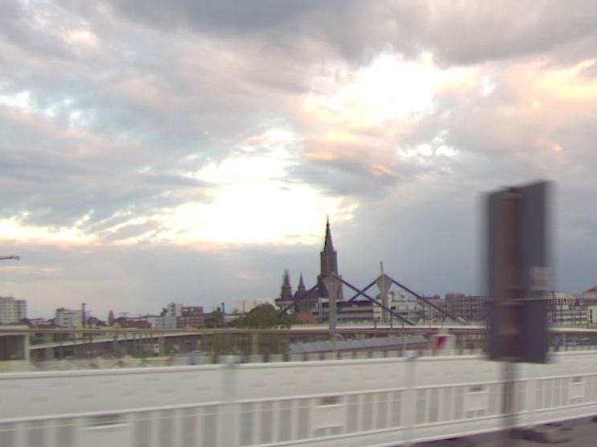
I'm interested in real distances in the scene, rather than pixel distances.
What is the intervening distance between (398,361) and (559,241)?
451cm

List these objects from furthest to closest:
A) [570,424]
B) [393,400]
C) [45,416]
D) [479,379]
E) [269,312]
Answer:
1. [269,312]
2. [570,424]
3. [479,379]
4. [393,400]
5. [45,416]

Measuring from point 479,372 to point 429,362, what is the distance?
6941 millimetres

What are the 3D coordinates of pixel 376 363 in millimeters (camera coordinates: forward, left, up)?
(8030, -794, -1367)

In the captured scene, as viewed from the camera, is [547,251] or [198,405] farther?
[198,405]

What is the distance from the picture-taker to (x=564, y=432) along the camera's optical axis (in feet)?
29.9

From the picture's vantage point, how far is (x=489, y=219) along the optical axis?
174 inches

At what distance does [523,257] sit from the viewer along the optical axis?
4158mm

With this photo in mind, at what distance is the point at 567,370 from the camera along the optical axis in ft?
33.0

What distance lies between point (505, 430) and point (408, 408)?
2.29m

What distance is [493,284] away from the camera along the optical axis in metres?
4.27

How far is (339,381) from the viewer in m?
7.73

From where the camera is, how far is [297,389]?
7.44 meters

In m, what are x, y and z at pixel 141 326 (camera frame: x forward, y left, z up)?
(15.77, 2.90, -1.89)

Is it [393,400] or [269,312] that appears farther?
[269,312]

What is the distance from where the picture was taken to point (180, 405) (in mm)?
6719

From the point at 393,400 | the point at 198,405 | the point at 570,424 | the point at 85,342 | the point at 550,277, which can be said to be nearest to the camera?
the point at 550,277

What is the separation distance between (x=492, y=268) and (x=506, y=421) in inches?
213

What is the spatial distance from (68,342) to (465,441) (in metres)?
8.55

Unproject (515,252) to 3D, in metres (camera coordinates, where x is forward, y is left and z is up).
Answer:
(4.15, -1.16, -0.14)

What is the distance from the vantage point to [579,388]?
10.2 metres

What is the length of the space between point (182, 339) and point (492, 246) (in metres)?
12.4

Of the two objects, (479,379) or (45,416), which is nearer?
(45,416)
